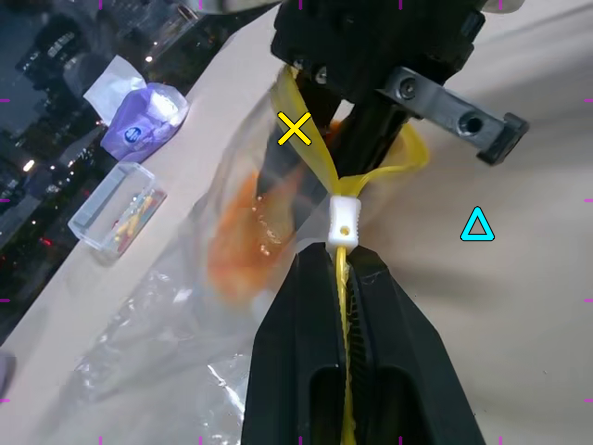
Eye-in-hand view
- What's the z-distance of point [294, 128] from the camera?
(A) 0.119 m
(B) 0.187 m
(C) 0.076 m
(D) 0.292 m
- A
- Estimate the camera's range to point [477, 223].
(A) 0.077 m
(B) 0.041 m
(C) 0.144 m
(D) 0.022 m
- C
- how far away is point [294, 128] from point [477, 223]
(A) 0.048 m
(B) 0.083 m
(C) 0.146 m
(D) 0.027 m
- B
